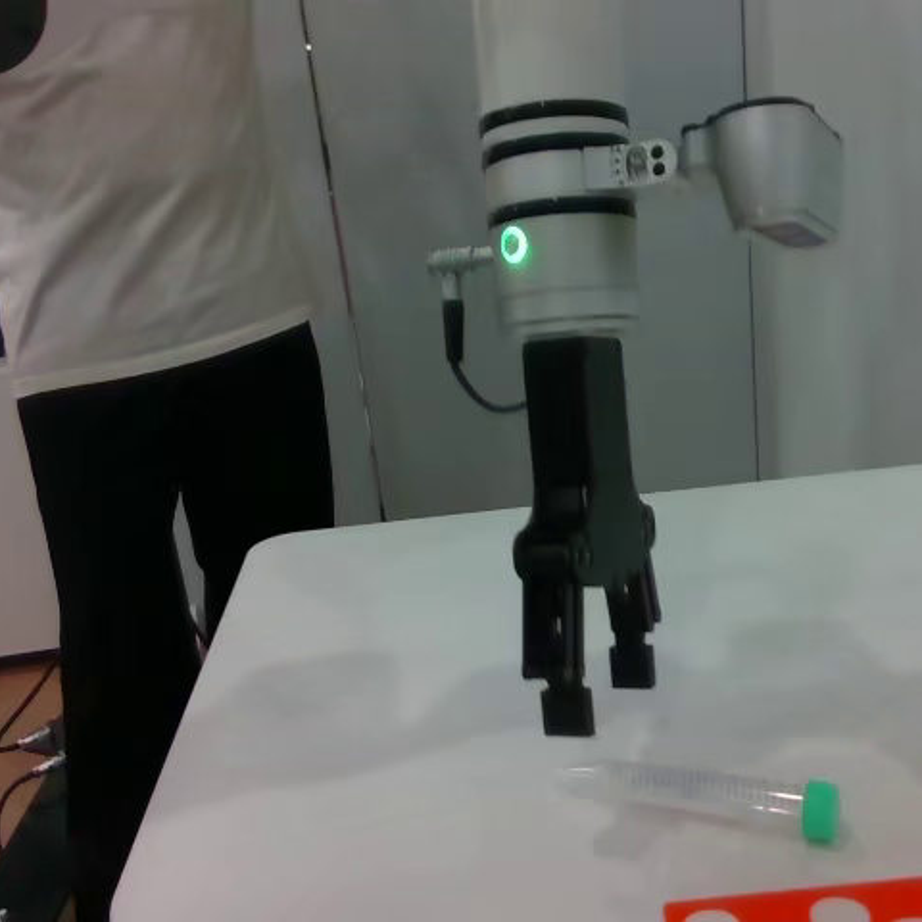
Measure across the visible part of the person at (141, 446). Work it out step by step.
Real size ≈ 27.9 cm
Endpoints: (29, 463), (325, 419)
Size in pixels = √((325 − 29)² + (463 − 419)²) = 299 px
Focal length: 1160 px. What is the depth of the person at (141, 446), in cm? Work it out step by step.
Depth = focal length × real size ÷ size in pixels = 1160 × 27.9 ÷ 299 = 108.2 cm
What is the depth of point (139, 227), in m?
0.97
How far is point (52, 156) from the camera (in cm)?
91.5
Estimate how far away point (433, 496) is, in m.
2.12
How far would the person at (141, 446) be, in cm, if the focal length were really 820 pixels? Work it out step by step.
Depth = focal length × real size ÷ size in pixels = 820 × 27.9 ÷ 299 = 76.5 cm
